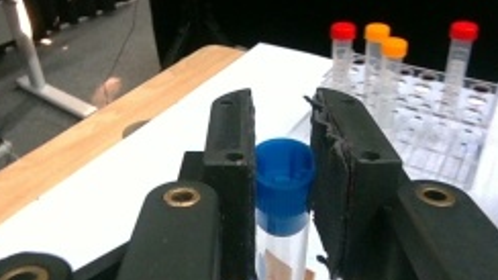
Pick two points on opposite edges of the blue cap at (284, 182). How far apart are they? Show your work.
Real size ~ 2.1 cm
Endpoints: (284, 140), (284, 236)
Size in the image = 236 - 140 = 96 px
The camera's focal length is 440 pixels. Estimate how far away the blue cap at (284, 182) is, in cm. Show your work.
Depth = focal length * real size / size in the image = 440 * 2.1 / 96 = 9.6 cm
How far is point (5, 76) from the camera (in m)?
1.98
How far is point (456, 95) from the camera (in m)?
0.42
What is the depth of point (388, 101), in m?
0.41
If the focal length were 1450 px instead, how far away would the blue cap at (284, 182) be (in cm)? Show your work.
Depth = focal length * real size / size in the image = 1450 * 2.1 / 96 = 31.7 cm
